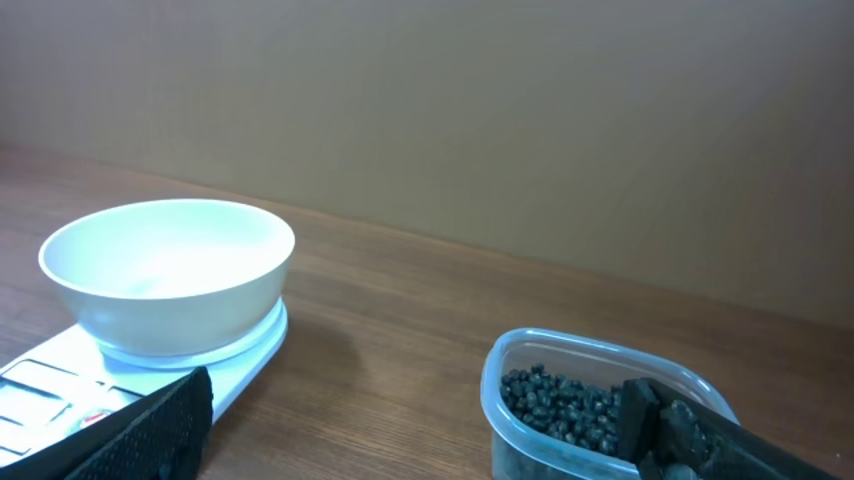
**Tool tip moves 46 centimetres along its heading. Still short of the bowl at (164, 267) afterwards?**
No.

**does the gripper need to shift right to line up with the bowl at (164, 267)**
No.

**Operator question: is the scale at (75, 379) on the right of the gripper?**
No.

**how far ahead of the gripper tips is the scale along its axis
Say it as you would aloud.**
Sixteen centimetres.

